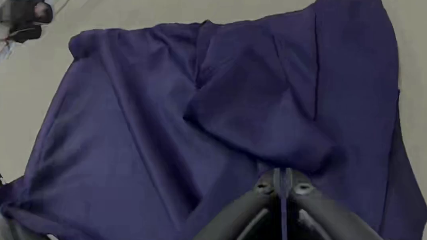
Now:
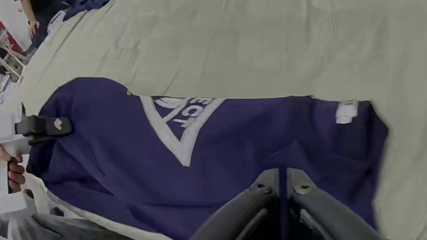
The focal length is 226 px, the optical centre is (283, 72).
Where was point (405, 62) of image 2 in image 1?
out of view
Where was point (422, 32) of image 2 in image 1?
out of view
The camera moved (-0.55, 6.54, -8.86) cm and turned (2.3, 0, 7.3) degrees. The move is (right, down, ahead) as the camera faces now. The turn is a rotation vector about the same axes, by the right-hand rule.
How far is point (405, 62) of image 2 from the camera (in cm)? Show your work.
In image 1: out of view, so can't triangulate
Depth by eye ≈ 30.7 cm
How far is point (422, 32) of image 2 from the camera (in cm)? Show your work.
In image 1: out of view, so can't triangulate
Depth by eye ≈ 33.8 cm
